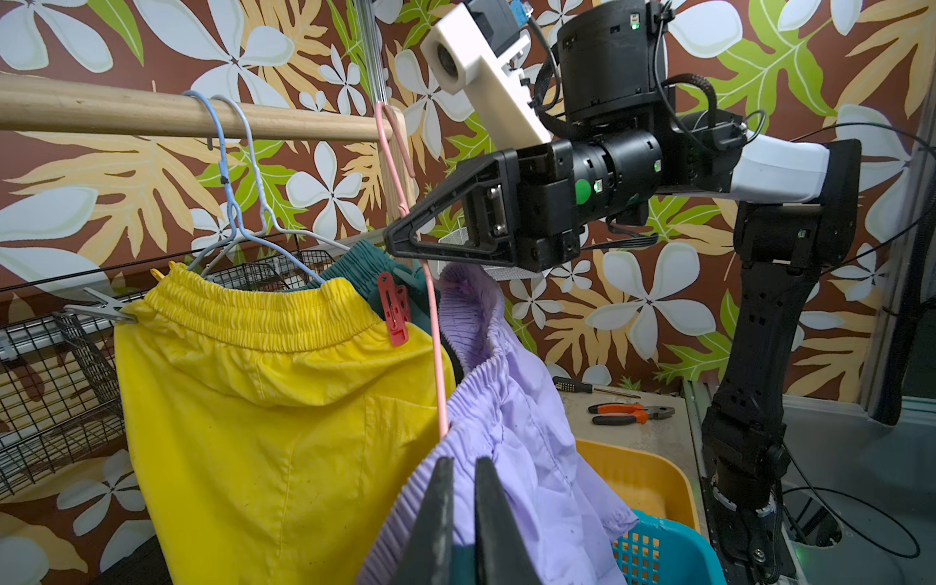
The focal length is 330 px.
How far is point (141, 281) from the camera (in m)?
0.477
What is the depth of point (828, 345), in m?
0.624
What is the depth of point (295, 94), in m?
0.685
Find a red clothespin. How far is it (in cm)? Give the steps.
Location: (395, 313)
Edge pixels: (388, 272), (404, 343)
Span in pixels = sqrt((404 - 388)^2 + (343 - 272)^2) = 73 px
Real span ≈ 5.2 cm
Depth = focal length * real span / span in pixels = 330 * 5.2 / 73 = 23.5 cm
